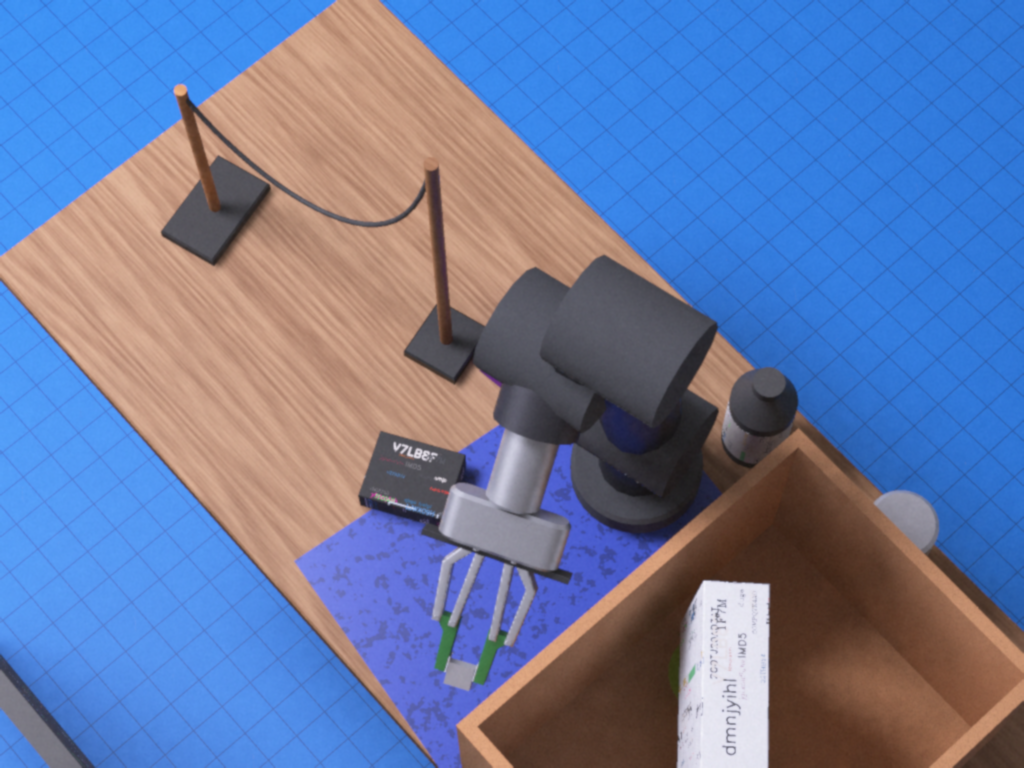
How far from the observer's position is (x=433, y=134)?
2280mm

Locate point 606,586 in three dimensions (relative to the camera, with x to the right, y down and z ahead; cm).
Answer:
(9.1, 19.5, 209.6)

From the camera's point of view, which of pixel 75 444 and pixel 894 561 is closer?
pixel 894 561

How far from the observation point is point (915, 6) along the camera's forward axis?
330.0cm

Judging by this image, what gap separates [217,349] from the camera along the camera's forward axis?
7.189 feet

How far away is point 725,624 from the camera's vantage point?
182.9cm

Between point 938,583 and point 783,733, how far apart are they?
0.258 m

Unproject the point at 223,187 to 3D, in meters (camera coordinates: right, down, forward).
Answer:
(-0.297, -0.202, 2.242)

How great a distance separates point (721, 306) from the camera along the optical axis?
3.118 metres

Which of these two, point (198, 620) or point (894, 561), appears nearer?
point (894, 561)

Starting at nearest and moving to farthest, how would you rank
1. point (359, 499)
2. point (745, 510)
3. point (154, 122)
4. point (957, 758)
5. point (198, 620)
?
1. point (957, 758)
2. point (745, 510)
3. point (359, 499)
4. point (198, 620)
5. point (154, 122)

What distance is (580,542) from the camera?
2.113m

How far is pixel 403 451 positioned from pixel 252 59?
131.4 centimetres

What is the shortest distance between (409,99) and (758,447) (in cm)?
54.1

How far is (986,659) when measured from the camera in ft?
6.192

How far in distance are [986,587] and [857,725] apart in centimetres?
97.5

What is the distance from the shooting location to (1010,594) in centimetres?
295.7
